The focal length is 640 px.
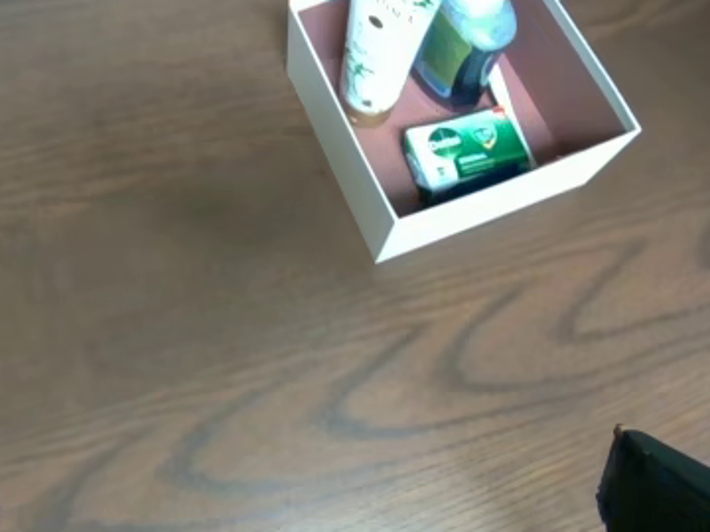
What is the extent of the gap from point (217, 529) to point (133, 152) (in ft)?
0.974

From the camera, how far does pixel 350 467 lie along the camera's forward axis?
0.457 m

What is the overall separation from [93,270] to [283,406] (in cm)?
17.8

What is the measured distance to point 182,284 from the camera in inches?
18.94

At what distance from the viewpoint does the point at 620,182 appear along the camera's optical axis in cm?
55.1

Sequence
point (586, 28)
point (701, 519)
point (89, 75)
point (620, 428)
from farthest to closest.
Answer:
point (586, 28) → point (89, 75) → point (620, 428) → point (701, 519)

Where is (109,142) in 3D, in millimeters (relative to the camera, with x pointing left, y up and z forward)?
(204, 102, 510)

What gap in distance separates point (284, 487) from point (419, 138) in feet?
0.918

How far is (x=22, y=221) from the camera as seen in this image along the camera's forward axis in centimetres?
48.1

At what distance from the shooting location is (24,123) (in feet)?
1.660

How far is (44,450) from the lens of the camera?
0.434 metres

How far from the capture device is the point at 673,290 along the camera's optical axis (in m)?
0.527

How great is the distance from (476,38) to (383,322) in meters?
0.217

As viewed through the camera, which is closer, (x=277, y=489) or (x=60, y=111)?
(x=277, y=489)

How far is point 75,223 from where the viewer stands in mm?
485

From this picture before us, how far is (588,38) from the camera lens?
1.949 ft

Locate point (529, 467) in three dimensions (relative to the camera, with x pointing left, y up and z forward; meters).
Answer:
(-0.121, -0.143, 0.473)

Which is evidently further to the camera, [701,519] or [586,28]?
[586,28]

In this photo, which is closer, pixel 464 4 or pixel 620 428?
pixel 464 4

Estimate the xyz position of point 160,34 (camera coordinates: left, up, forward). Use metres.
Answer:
(0.173, 0.206, 0.547)

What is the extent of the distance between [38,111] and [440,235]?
348mm

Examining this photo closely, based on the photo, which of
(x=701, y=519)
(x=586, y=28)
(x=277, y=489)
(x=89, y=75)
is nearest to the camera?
(x=701, y=519)

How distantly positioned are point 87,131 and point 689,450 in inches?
20.59
